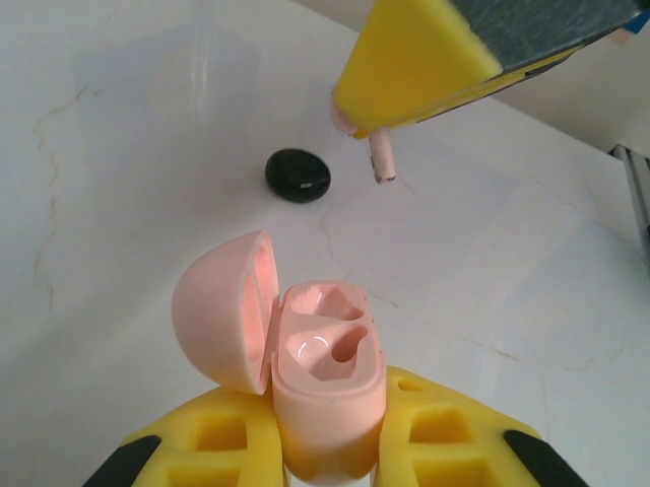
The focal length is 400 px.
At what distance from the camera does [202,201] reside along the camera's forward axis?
0.27 m

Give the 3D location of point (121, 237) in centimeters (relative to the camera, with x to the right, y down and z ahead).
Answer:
(-11.8, -0.3, 22.9)

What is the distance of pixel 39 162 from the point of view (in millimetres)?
250

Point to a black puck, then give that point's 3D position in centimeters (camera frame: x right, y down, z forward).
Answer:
(298, 175), at (-2.0, -4.8, 28.4)

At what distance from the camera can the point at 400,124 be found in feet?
0.35

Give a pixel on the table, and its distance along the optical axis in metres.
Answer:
(122, 152), 0.277 metres

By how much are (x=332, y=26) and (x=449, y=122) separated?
25.2 centimetres

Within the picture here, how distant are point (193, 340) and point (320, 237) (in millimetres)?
210

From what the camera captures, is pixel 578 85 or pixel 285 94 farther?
pixel 578 85

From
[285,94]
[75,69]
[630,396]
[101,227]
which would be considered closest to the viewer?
[101,227]

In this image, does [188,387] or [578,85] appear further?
[578,85]

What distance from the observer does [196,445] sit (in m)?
0.07

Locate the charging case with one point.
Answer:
(327, 377)

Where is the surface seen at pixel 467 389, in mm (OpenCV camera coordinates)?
(80, 83, 224)

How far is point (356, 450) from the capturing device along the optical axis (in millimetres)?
67

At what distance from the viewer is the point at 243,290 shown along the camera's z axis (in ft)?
0.22

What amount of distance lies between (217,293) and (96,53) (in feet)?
1.28

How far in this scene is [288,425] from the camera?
0.07 m

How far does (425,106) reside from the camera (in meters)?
0.10

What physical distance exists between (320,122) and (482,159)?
0.18 metres
